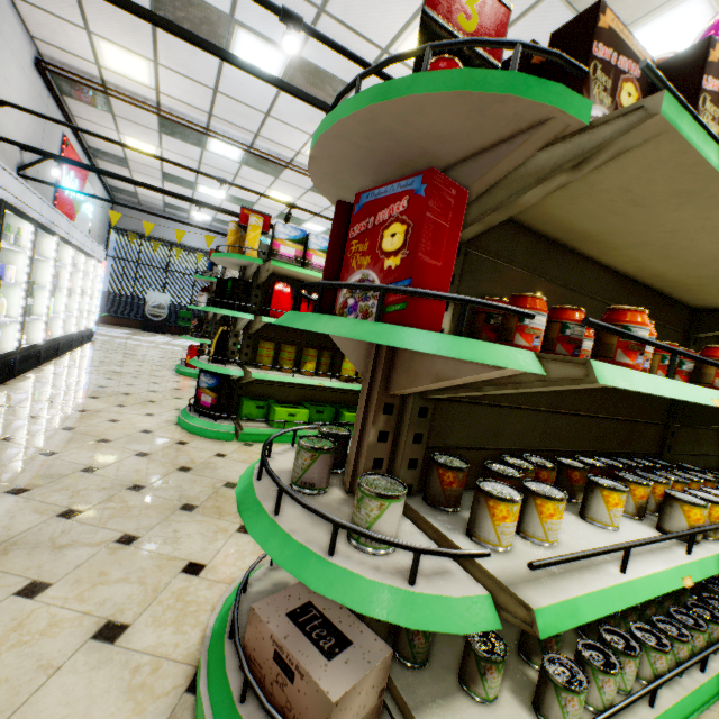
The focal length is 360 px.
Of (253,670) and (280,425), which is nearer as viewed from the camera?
(253,670)

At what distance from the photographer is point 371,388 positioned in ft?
4.19

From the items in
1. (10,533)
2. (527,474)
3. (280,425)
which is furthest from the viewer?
(280,425)

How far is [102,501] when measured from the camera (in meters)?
2.25

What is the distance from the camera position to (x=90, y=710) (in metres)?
1.12

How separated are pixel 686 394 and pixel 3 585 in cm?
262

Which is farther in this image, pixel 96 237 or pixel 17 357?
pixel 96 237

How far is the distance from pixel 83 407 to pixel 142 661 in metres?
3.52

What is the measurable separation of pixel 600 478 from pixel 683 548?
1.11 feet

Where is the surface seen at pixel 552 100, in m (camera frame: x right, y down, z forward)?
(0.42, -0.57, 0.79)

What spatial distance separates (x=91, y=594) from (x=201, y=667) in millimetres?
702

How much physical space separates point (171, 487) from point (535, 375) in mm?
2606

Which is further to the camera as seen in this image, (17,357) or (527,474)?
(17,357)

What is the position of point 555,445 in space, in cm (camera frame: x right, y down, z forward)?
(98, 43, 179)

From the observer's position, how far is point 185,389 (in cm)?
575

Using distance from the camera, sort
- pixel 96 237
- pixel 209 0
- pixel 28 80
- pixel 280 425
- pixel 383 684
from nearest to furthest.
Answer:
pixel 383 684 < pixel 280 425 < pixel 209 0 < pixel 28 80 < pixel 96 237

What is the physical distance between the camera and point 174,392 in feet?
17.7

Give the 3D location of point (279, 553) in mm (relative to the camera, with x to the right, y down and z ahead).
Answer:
(-210, 506, 938)

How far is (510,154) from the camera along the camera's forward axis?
926 millimetres

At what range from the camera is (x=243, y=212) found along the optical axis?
13.1ft

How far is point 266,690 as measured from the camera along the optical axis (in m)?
1.09

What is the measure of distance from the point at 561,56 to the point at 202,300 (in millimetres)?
7108

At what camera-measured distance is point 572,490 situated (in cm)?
163
